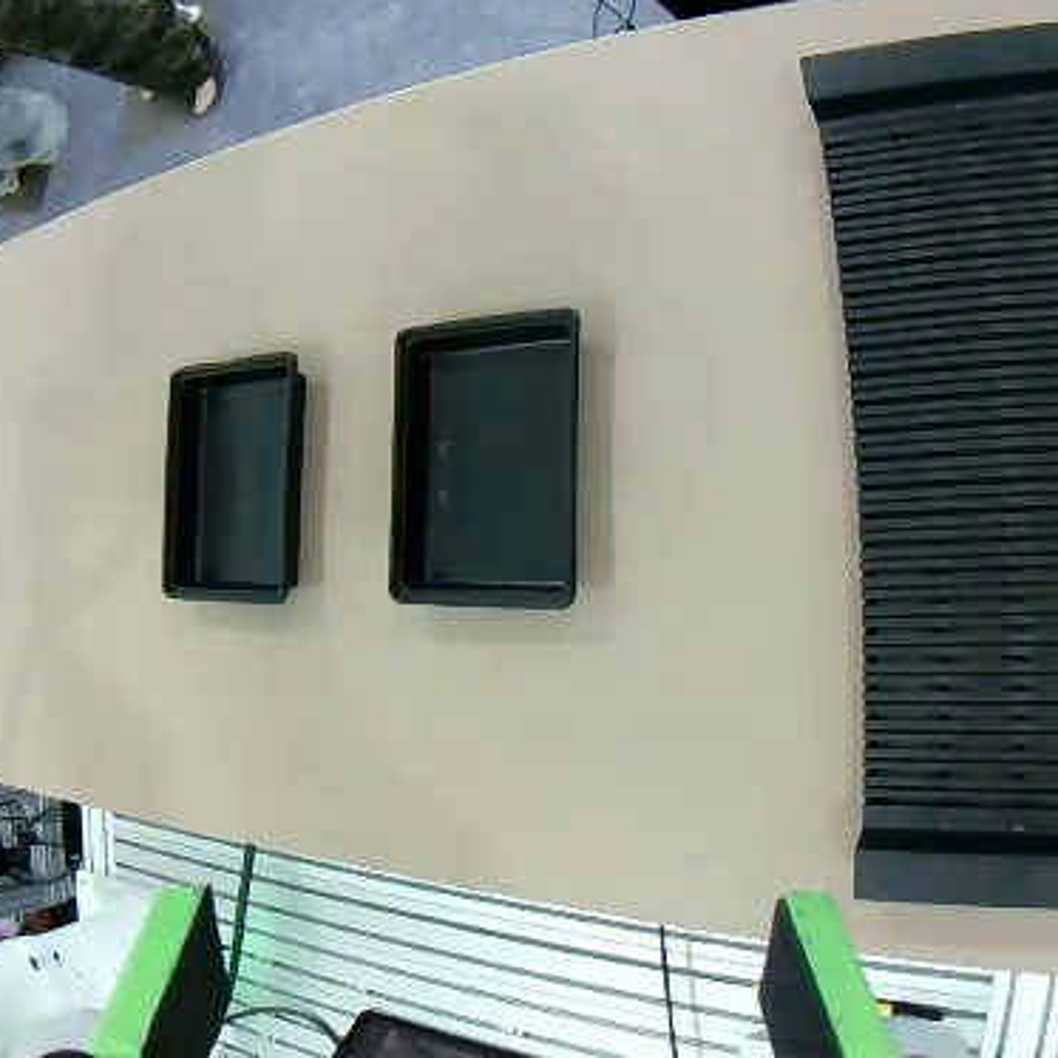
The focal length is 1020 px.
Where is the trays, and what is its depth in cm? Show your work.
Pixel: (234, 475)
Opposite edges: (229, 599), (238, 361)
Apparent size = √((238 - 229)² + (599 - 361)²) = 238 px
Physical size ≈ 19.0 cm
Distance from the camera = focal length × physical size / apparent size = 1020 × 19.0 / 238 = 81.4 cm
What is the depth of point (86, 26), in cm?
164.9
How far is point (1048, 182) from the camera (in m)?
0.462
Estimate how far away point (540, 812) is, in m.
0.672
